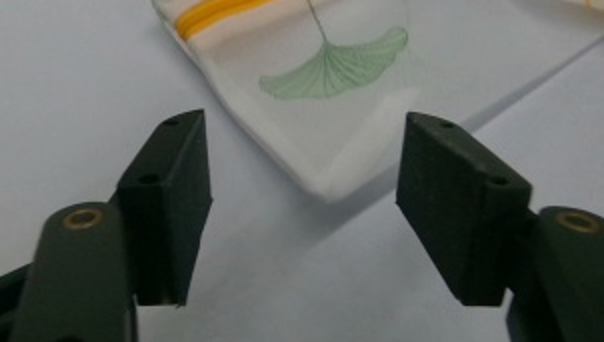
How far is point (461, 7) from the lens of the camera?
179mm

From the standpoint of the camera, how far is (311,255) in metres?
0.133

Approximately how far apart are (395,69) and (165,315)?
4.57 inches

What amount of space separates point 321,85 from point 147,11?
0.278ft

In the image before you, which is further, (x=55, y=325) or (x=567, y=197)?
(x=567, y=197)

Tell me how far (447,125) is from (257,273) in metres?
0.069

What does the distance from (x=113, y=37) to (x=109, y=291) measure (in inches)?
5.75

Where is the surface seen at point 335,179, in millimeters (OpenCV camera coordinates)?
(10, 2, 141)

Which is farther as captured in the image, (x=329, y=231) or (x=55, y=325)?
(x=329, y=231)

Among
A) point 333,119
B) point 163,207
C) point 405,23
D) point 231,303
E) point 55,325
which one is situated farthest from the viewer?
point 405,23

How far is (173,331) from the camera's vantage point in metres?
0.123

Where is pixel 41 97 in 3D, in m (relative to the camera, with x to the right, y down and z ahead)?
(-0.101, -0.029, 0.161)

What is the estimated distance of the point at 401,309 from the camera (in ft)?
0.414

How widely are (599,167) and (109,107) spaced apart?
171 mm

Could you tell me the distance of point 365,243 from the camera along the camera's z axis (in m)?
0.135

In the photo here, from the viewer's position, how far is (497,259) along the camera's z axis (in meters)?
0.083

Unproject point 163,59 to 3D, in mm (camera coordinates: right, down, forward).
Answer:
(-56, -45, 169)

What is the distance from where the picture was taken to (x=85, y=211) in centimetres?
7.5

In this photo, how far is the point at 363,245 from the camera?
0.441ft

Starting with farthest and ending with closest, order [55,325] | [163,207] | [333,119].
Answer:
[333,119] → [163,207] → [55,325]

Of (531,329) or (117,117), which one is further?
(117,117)

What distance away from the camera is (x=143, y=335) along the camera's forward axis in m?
0.123

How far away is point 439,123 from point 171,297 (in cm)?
7.0
